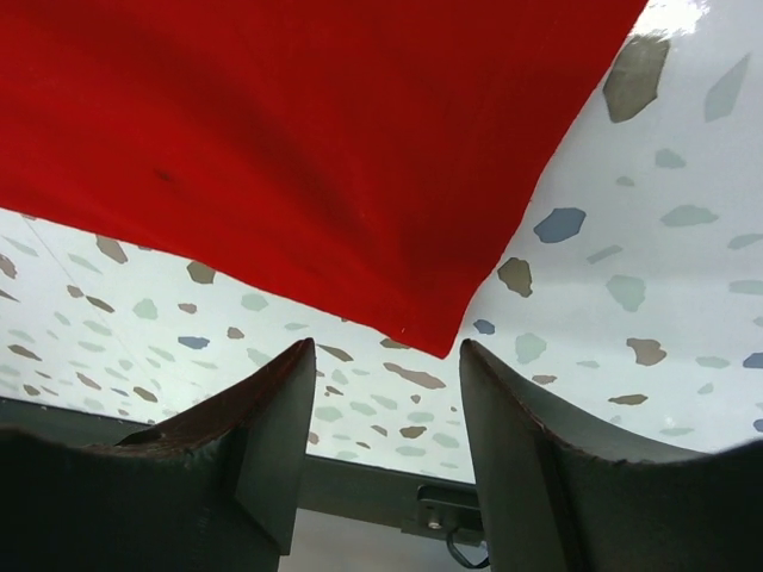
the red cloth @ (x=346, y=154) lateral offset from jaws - 1.2 cm to the left.
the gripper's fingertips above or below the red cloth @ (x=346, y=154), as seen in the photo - Below.
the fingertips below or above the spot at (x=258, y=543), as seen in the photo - Above.
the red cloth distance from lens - 13.7 cm.
